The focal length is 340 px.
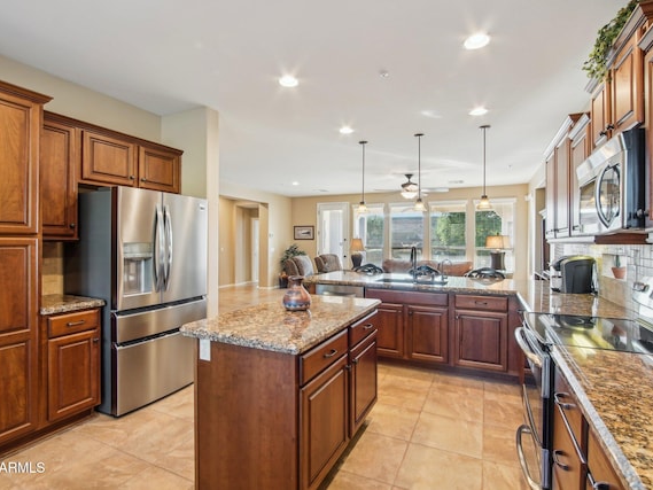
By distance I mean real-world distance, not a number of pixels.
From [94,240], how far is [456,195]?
7879mm

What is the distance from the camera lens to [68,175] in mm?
2644

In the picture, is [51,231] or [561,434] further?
[51,231]

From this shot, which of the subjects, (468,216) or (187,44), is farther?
(468,216)

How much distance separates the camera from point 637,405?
91 centimetres

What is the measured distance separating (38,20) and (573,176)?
3602 millimetres

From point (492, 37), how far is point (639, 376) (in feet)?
6.81

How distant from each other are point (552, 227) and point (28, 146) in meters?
3.91

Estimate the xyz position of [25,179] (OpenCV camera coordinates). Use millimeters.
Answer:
(-1908, -415, 2182)

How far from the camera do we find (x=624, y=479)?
67cm

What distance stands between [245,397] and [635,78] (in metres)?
2.20

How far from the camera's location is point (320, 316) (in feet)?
6.61

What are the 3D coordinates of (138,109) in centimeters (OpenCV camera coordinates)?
(-190, -137, 346)

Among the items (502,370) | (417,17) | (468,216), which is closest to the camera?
(417,17)

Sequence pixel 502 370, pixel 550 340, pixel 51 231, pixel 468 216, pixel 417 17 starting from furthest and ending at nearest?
pixel 468 216 → pixel 502 370 → pixel 51 231 → pixel 417 17 → pixel 550 340

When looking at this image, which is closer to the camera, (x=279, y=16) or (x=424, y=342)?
(x=279, y=16)

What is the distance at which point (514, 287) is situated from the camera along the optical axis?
330cm

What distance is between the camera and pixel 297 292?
212cm

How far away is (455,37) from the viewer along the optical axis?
7.20ft

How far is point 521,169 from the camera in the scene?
6.16m

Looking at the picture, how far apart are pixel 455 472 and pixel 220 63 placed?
313cm

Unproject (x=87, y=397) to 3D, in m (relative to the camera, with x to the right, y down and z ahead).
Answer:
(-1.75, 1.12, 2.52)

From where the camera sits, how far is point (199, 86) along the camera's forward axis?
9.62ft
